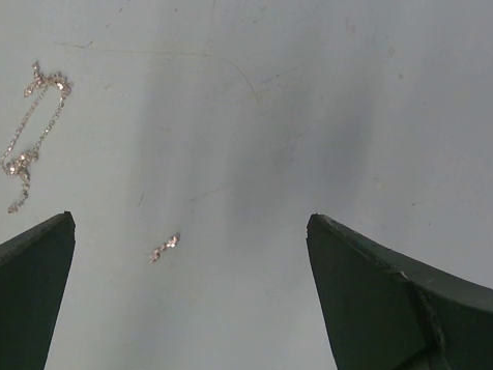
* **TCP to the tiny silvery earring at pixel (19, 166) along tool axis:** 13.1 centimeters
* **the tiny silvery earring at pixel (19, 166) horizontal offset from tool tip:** Left 14.0 centimeters
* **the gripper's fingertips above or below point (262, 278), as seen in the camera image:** Above
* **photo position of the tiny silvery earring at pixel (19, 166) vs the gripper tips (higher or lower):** Higher
